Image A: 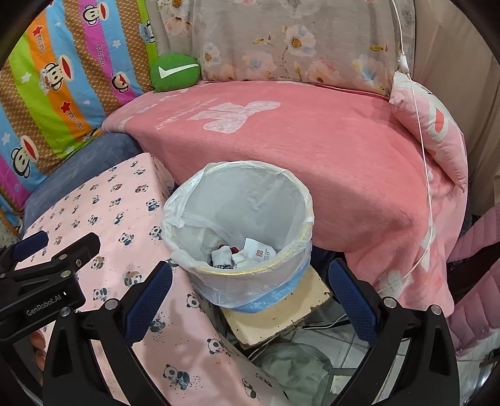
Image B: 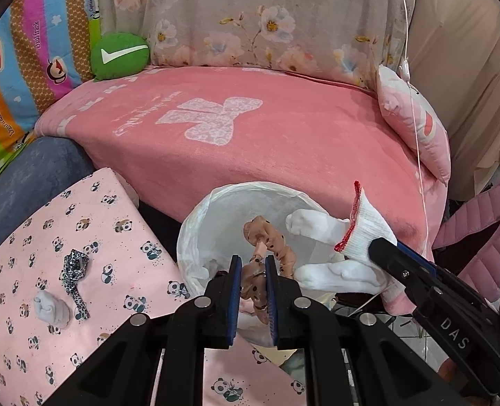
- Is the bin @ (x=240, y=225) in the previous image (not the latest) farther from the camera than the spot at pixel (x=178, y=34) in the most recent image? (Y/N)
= N
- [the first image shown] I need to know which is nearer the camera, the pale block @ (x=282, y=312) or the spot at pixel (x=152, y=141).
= pale block @ (x=282, y=312)
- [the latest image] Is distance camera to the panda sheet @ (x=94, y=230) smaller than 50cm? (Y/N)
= Y
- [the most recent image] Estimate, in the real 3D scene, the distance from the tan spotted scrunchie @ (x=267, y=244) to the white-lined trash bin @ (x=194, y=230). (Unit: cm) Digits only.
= 20.8
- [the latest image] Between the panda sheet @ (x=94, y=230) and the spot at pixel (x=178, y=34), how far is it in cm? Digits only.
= 98.1
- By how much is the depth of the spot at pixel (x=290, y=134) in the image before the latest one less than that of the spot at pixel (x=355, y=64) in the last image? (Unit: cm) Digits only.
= 25.5
